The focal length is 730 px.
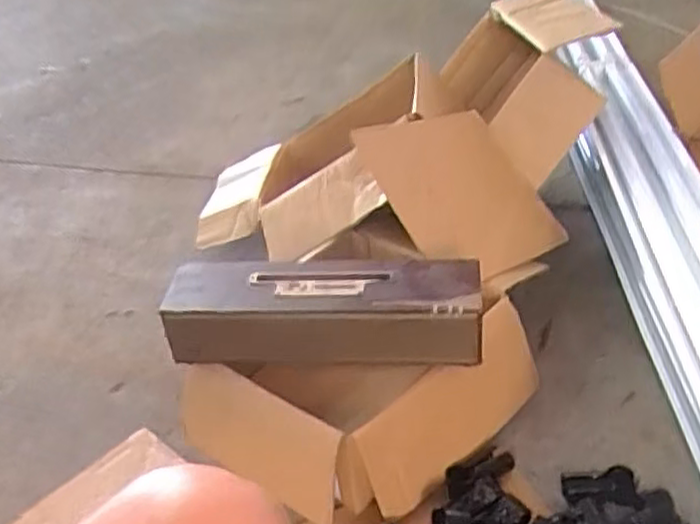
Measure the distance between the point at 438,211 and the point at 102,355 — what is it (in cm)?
59.4

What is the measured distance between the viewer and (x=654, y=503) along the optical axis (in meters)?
0.823

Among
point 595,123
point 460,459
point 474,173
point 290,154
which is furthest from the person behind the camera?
point 290,154

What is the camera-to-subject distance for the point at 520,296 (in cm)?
126.5

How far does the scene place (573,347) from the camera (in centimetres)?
113.3

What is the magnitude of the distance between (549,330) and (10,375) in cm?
88.4

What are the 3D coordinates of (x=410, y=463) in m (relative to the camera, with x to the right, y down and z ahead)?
(0.071, 0.238, 0.862)

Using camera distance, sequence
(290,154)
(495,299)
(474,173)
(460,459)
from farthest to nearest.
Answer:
1. (290,154)
2. (474,173)
3. (495,299)
4. (460,459)

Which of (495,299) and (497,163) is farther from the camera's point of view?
(497,163)

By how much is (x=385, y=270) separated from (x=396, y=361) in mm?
113

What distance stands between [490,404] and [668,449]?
0.246 meters

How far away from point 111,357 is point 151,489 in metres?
0.817

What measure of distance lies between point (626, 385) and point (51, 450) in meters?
0.820

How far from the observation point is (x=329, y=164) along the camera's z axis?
124.5 cm

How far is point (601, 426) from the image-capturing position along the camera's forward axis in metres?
0.980

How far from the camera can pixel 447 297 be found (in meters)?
0.880

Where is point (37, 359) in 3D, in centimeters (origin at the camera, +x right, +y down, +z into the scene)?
(-53.4, 16.7, 124.7)

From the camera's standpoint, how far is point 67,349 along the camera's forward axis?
1250mm

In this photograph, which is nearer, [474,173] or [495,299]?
[495,299]

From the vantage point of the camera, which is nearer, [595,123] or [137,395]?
[137,395]

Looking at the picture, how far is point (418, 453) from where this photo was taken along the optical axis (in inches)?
33.94

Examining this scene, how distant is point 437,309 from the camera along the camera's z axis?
0.844 m

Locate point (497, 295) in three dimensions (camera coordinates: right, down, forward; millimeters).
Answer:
(209, 47, 1033)
